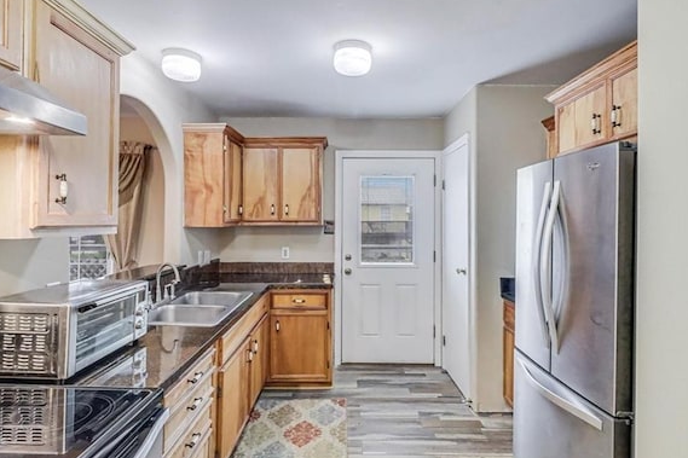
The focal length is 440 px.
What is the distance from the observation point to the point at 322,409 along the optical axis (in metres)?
3.26

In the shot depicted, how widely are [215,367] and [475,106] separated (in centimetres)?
251

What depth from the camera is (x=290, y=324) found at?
354 centimetres

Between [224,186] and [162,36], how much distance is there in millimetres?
1281

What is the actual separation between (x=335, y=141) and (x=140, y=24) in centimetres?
224

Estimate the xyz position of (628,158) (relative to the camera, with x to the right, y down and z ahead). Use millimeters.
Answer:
(979, -241, 1499)

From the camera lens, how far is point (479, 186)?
3245 millimetres

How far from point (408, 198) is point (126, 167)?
2.64 metres

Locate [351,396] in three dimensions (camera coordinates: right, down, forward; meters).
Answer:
(0.06, 1.34, 3.49)

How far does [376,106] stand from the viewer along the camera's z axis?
381cm

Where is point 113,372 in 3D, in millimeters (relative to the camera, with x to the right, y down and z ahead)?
(-800, 499, 1521)

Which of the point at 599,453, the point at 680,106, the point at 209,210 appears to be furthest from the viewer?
the point at 209,210

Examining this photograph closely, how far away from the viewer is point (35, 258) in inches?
70.9

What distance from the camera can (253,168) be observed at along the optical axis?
155 inches

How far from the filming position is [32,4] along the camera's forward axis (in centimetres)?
132

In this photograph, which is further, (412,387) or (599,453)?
(412,387)

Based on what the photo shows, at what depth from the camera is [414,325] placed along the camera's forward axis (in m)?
4.24

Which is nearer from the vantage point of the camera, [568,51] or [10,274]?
[10,274]

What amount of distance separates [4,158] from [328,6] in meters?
1.44

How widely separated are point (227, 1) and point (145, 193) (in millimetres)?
2601

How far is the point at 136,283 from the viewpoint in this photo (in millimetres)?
1895

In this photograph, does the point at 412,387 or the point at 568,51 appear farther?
the point at 412,387

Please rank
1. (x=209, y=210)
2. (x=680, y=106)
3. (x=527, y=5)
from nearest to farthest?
(x=680, y=106), (x=527, y=5), (x=209, y=210)
